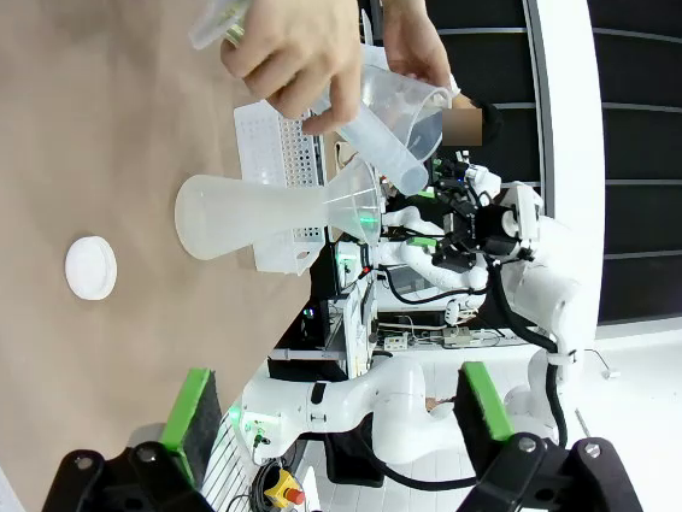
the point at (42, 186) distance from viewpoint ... 27.5 centimetres.
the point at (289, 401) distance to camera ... 87.7 centimetres.
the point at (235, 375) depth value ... 60.2 centimetres.
